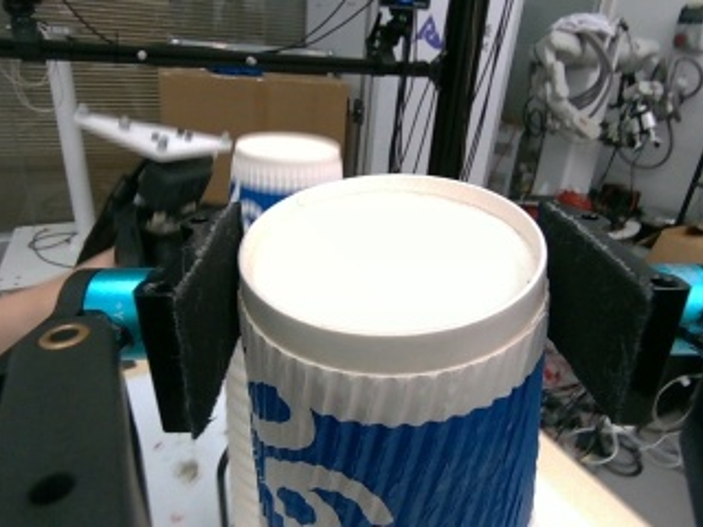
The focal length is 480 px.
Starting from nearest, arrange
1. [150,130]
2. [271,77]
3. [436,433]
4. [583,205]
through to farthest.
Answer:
[436,433]
[150,130]
[271,77]
[583,205]

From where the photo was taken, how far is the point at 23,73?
6.872ft

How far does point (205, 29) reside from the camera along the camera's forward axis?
206.2cm

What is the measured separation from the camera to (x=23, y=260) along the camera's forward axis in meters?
2.052

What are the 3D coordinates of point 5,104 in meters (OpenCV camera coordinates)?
(-1.576, -0.727, 2.158)

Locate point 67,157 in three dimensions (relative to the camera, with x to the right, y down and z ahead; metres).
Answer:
(-1.220, -0.458, 2.037)

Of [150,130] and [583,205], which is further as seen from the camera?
[583,205]

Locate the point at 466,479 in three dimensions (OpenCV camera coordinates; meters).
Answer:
(0.020, 0.038, 0.083)

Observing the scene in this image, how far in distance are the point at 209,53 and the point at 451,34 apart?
0.653m

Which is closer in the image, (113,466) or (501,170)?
(113,466)

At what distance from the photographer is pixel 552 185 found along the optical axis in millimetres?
3030

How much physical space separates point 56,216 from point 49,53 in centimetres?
172.5

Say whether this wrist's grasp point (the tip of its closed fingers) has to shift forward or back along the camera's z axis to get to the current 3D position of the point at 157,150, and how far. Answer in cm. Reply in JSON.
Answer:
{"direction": "forward", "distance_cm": 16.7}

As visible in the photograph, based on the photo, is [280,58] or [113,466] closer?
[113,466]

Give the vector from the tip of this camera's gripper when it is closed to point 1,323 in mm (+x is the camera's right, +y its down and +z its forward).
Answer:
(-232, 32, 189)

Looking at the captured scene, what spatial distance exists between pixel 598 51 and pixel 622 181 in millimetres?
1036

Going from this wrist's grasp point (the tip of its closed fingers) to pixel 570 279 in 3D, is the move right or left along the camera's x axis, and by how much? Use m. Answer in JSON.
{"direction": "right", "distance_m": 0.035}

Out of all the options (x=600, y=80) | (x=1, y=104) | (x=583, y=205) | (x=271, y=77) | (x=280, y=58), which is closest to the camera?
(x=280, y=58)

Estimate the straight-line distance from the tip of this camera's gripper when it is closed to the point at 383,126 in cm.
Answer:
203.2

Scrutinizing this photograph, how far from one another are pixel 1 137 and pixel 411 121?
197.4cm

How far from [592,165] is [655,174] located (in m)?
0.471

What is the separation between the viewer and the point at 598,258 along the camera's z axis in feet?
0.282

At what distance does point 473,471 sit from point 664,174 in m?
3.619

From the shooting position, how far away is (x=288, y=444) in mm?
84

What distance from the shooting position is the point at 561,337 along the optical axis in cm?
9.9

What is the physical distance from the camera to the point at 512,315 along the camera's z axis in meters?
0.078

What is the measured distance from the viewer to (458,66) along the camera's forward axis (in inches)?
51.91
